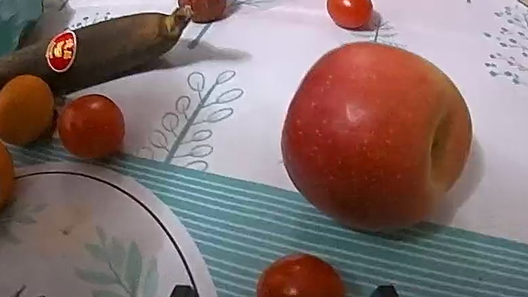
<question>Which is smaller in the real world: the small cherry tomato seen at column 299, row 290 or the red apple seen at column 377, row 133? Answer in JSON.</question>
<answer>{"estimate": "small cherry tomato"}</answer>
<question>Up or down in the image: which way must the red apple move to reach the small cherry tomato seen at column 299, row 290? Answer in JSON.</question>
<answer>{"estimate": "down"}</answer>
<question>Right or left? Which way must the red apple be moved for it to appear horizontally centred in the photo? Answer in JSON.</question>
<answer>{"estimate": "left"}</answer>
